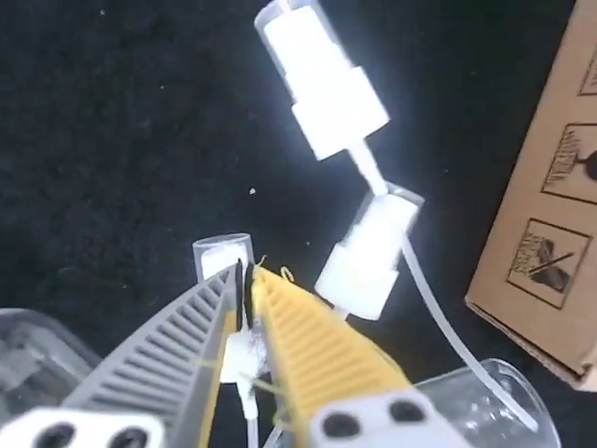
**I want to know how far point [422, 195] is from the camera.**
15.0 cm

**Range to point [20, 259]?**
12.7 cm

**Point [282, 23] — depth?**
11.2 cm

